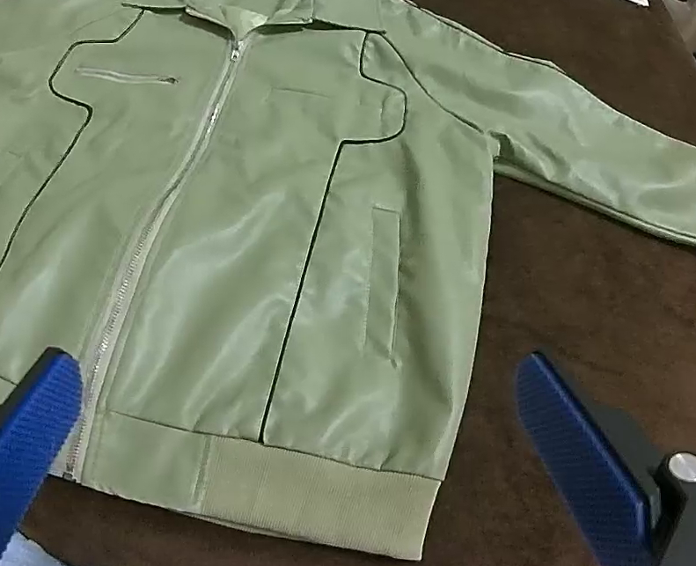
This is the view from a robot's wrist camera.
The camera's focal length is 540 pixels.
<question>From this vantage point, how far off is pixel [390, 273] in cm? Roughly is fine. Just the number.</question>
<answer>43</answer>
<question>Along the camera's viewing axis, how much farther is pixel [225, 33] than pixel [56, 426] in cm? Roughly is fine. Just the number.</question>
<answer>46</answer>
<question>How far from the camera would you say pixel [222, 504] is in cm? Roughly is fine. Just the number.</question>
<answer>32</answer>
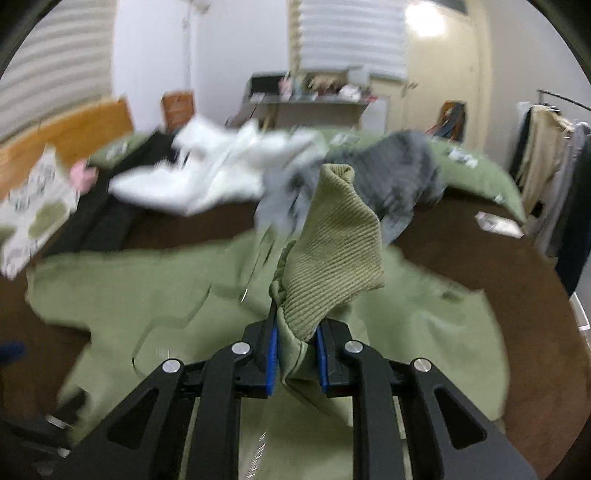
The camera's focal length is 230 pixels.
<question>From this vantage point, how far off is pixel [137, 110] in cm? Roughly is fine. Just the number.</question>
<answer>118</answer>
<question>Along the camera's viewing axis, how much farther is pixel [461, 126] than pixel [211, 329] in cm? Roughly is fine. Just the number.</question>
<answer>93</answer>
<question>How far from the camera would you say pixel [378, 275] is in cm? Roughly is fine. Just the number.</question>
<answer>10</answer>
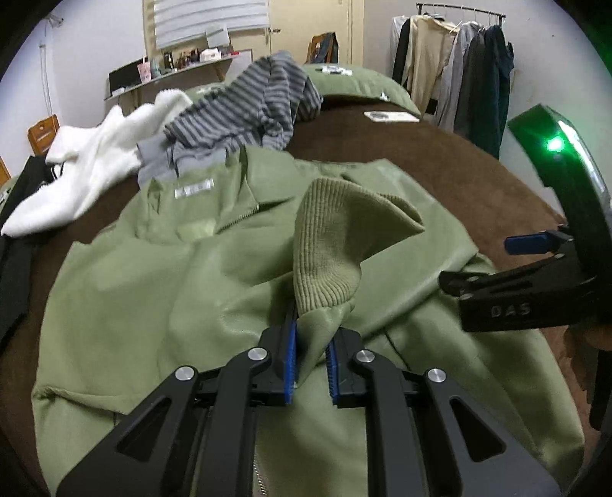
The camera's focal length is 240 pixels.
<question>From this vantage point, how far off is pixel [350, 285] in cm? Roughly is fine. Just the number.</question>
<answer>11</answer>
<question>Along the camera's viewing axis, how much farther is pixel [335, 137] than pixel [324, 206] in cm? Roughly is fine. Just the number.</question>
<answer>36</answer>
<question>How far from the camera would you say pixel [388, 148] is in cm? Roughly is fine. Just the number.</question>
<answer>43</answer>
